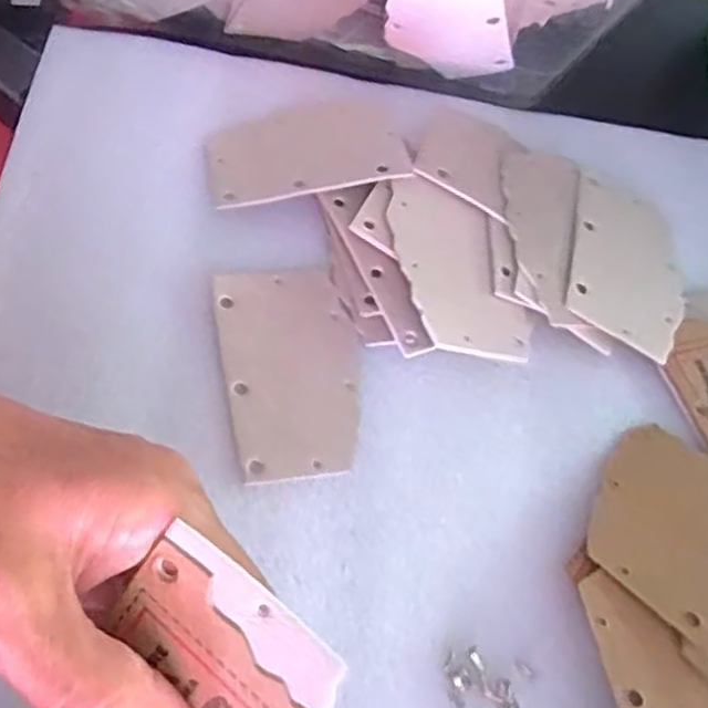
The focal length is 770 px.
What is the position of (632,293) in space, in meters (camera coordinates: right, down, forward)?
(0.114, -0.028, 0.351)

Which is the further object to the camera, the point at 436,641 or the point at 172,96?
the point at 172,96

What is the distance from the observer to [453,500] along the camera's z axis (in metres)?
0.302

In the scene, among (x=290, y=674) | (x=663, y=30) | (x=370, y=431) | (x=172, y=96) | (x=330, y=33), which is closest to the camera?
(x=290, y=674)

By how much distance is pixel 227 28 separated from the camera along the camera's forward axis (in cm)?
37.1

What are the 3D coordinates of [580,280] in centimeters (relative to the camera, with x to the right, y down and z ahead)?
(9.0, -3.3, 34.0)

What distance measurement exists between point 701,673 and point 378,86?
10.61 inches

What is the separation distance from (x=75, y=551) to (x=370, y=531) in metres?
0.132

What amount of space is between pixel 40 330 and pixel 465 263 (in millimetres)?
173

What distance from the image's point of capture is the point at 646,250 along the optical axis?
1.217 feet

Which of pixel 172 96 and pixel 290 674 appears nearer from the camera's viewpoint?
pixel 290 674

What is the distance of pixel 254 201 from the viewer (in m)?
0.320

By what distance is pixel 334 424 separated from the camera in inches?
11.81

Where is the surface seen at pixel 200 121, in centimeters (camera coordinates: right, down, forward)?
(-7.1, -10.8, 33.8)

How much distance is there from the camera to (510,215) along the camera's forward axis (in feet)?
1.123

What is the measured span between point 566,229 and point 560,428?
0.286 ft

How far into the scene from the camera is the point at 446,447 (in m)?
0.312

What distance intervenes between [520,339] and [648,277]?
0.252 feet

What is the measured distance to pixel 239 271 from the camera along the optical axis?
1.024 ft

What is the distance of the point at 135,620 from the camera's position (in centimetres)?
19.0

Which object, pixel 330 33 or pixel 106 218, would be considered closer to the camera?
pixel 106 218

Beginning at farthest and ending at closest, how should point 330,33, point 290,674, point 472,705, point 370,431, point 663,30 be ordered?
1. point 663,30
2. point 330,33
3. point 370,431
4. point 472,705
5. point 290,674

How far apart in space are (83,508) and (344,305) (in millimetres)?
166
